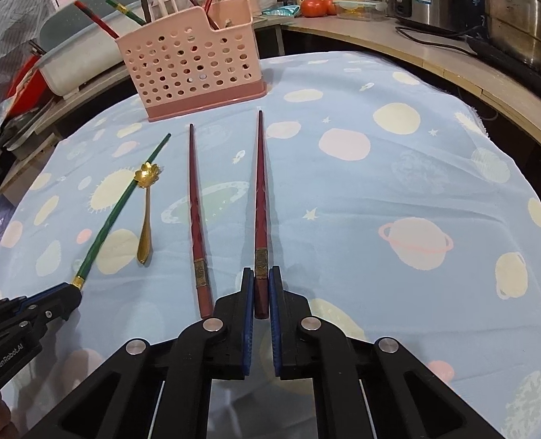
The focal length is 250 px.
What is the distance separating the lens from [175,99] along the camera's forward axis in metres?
0.303

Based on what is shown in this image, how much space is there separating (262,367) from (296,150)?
0.174 m

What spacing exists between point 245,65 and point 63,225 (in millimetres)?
299

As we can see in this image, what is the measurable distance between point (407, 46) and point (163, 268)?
1.753ft

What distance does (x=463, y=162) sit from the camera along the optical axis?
0.174 metres

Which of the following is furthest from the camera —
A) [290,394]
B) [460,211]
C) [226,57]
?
[226,57]

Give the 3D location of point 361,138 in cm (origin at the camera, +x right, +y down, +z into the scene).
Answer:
(8.5, -7.5, 21.3)

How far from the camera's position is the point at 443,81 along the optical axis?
0.285m

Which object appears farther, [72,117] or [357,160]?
[72,117]

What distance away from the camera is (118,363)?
0.172ft

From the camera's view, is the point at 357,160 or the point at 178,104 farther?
the point at 178,104

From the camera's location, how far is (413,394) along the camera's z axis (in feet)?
0.160

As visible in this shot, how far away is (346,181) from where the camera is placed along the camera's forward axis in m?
0.183

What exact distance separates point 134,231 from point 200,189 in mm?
66

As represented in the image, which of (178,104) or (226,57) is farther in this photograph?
(178,104)

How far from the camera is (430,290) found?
119 mm

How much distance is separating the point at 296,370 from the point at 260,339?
62mm

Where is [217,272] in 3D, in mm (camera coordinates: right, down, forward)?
(-33, 33, 151)

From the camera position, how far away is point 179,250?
0.166 meters

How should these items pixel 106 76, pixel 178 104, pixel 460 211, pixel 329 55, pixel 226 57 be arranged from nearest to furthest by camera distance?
pixel 460 211 < pixel 226 57 < pixel 178 104 < pixel 329 55 < pixel 106 76

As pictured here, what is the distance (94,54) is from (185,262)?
28.63 inches

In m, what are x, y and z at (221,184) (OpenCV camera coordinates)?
(-0.040, -0.029, 0.203)

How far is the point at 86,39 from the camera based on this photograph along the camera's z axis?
15.93 inches
